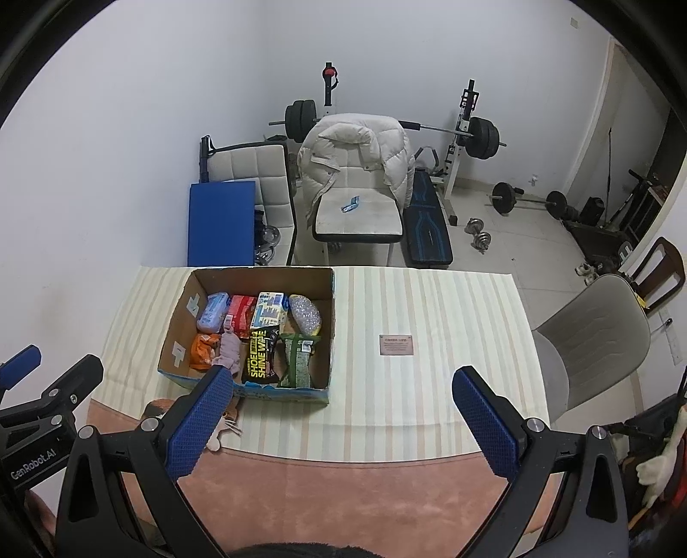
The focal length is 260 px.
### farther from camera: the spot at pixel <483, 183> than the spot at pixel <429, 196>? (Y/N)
Y

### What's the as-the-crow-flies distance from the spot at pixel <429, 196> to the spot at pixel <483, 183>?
roughly 3.0 ft

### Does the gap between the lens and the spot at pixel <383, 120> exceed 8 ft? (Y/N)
N

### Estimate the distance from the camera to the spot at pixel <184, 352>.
roughly 1.7 ft

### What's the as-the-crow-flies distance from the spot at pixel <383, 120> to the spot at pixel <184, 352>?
roughly 4.4 ft

